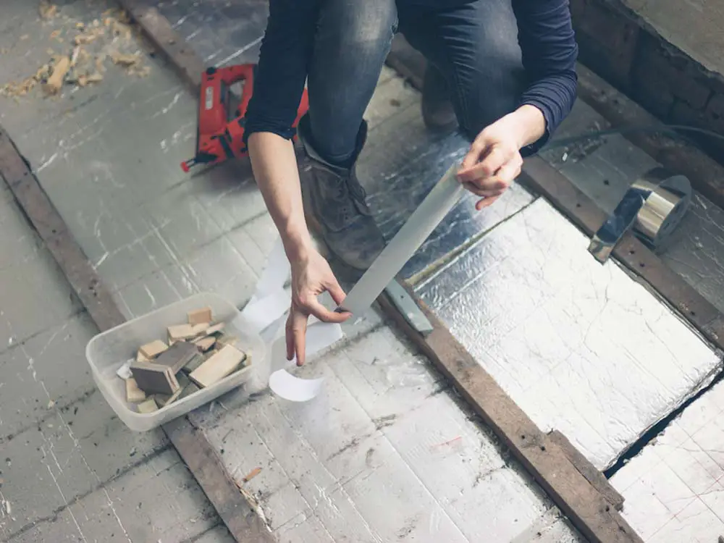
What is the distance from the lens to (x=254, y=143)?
1378 mm

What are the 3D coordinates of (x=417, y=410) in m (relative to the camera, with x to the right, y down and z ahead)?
(0.12, 0.31, 1.62)

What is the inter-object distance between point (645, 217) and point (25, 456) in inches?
60.5

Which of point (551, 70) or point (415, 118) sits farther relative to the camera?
point (415, 118)

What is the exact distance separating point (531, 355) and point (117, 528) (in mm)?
977

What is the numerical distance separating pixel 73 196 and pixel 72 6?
80cm

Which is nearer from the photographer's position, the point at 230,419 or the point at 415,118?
the point at 230,419

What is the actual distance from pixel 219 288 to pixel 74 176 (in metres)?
0.57

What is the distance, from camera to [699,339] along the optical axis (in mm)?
1673

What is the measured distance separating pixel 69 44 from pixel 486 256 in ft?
4.85

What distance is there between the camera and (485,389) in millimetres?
1597

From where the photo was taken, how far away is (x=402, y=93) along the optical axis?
212 centimetres

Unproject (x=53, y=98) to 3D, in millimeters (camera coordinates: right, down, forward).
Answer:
(-922, -518, 2158)

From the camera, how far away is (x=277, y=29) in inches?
53.5

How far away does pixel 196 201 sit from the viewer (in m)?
1.95

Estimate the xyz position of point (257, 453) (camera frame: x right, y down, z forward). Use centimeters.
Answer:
(-23, 40, 157)

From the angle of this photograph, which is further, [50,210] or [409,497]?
[50,210]

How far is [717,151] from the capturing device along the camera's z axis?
1914 mm

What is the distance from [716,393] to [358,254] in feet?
2.85

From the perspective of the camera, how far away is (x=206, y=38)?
2279 millimetres

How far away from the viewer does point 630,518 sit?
1.48 metres
